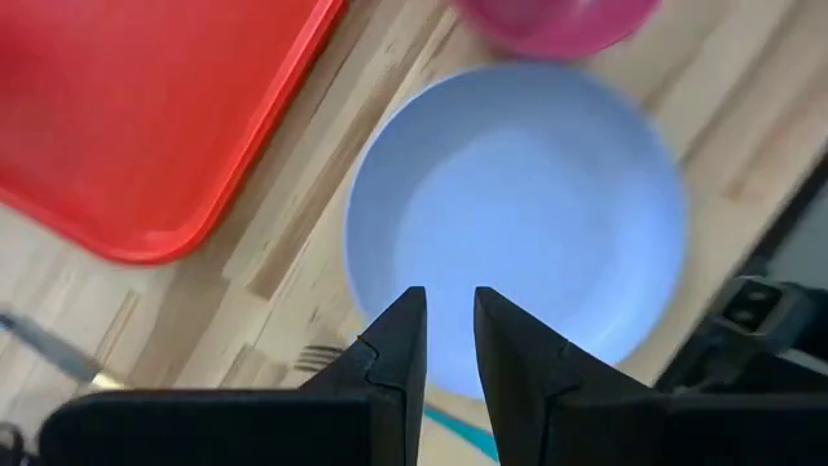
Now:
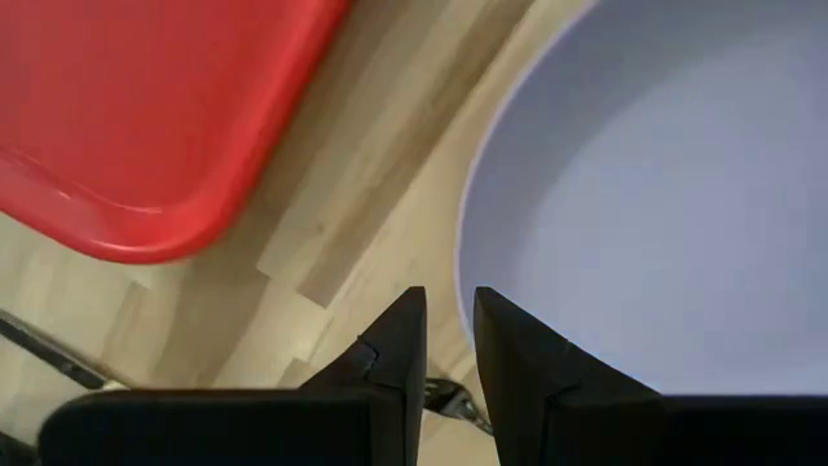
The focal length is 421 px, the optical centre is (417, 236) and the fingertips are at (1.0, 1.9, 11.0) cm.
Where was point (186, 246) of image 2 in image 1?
[178, 251]
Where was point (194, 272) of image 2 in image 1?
[177, 278]
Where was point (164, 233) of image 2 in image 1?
[163, 245]
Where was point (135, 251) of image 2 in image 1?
[140, 257]
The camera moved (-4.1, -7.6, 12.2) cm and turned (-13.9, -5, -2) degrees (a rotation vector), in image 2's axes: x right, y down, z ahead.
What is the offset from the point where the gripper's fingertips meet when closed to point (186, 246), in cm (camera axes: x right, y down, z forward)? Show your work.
Match in image 1: (178, 251)
Lens distortion: small
Without the rotation = (178, 251) rotated by (13.9, 5, 2) degrees = (221, 142)
Parallax in y = 142 − 246 = -104 px
Pixels from centre = 142 − 236 = -94 px
Depth = (focal length × move down − pixels from centre × move ahead) / parallax = (421 × (-7.6) − (-94) × 12.2) / (-104) = (-3199.6 − (-1146.8)) / (-104) = -2052.8 / (-104) = 19.7 cm
Right of the camera = (x − centre x) × depth / focal length = (186 − 417) × 19.7 / 421 = -10.8 cm
Down from the camera = (y − centre y) × depth / focal length = (246 − 236) × 19.7 / 421 = 0.5 cm
Offset = (right, down, depth) − fingertips = (-10.8, 0.5, 19.7) − (1.0, 1.9, 11.0) = (-11.8, -1.4, 8.7) cm
If I closed now, would that point be between the fingertips? no
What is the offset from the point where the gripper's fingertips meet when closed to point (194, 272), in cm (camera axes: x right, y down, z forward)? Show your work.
Match in image 1: (177, 278)
Lens distortion: small
Without the rotation = (177, 278) rotated by (13.9, 5, 2) degrees = (223, 168)
Parallax in y = 168 − 272 = -104 px
Pixels from centre = 168 − 236 = -68 px
Depth = (focal length × move down − pixels from centre × move ahead) / parallax = (421 × (-7.6) − (-68) × 12.2) / (-104) = (-3199.6 − (-829.6)) / (-104) = -2370 / (-104) = 22.8 cm
Right of the camera = (x − centre x) × depth / focal length = (194 − 417) × 22.8 / 421 = -12.1 cm
Down from the camera = (y − centre y) × depth / focal length = (272 − 236) × 22.8 / 421 = 1.9 cm
Offset = (right, down, depth) − fingertips = (-12.1, 1.9, 22.8) − (1.0, 1.9, 11.0) = (-13.1, 0.0, 11.8) cm
If I closed now, would that point be between the fingertips? no
